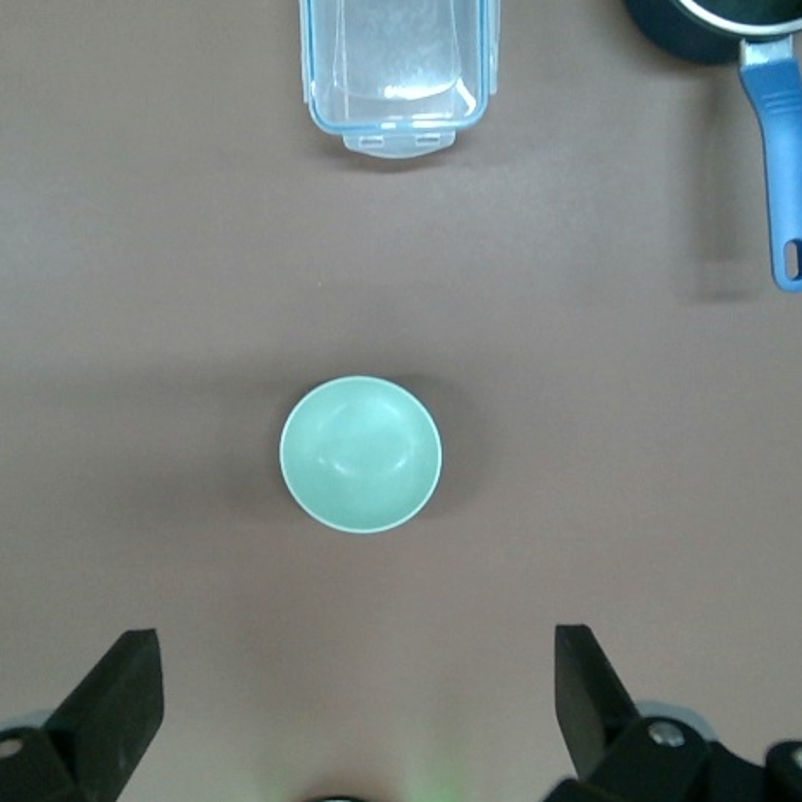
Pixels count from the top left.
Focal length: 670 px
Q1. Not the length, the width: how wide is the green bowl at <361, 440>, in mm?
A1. 137 mm wide.

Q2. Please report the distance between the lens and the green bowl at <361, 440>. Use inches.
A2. 23.6 in from the camera.

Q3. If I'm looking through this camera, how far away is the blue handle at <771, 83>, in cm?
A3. That's 44.7 cm.

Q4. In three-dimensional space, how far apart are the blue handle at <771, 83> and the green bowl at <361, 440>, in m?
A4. Looks like 0.410 m.

